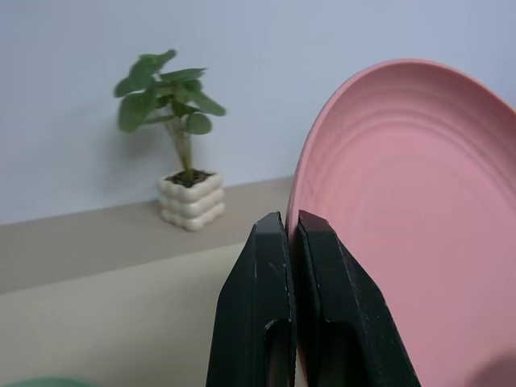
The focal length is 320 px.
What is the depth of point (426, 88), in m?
0.161
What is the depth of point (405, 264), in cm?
13.5
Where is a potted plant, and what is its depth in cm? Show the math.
Position in the image: (171, 100)
Edge pixels: (141, 55), (218, 215)
Apparent size = sqrt((218 - 141)^2 + (215 - 55)^2) = 178 px
Actual size: about 27.7 cm
Depth = focal length * actual size / apparent size = 320 * 27.7 / 178 = 49.8 cm
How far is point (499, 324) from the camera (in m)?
0.142
